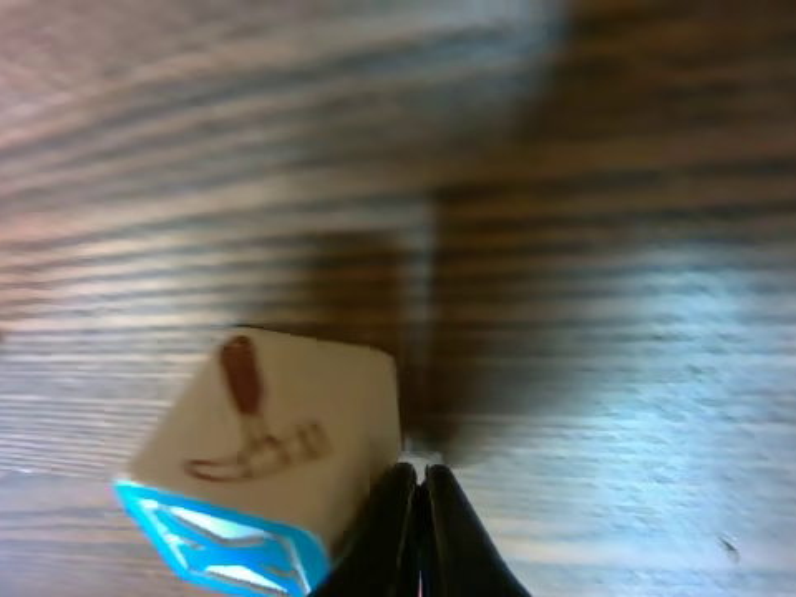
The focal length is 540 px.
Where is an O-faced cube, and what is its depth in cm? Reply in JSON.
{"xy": [262, 458], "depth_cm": 7.5}
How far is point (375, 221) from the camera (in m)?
0.07
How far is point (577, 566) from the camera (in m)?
0.11
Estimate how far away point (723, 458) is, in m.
0.08
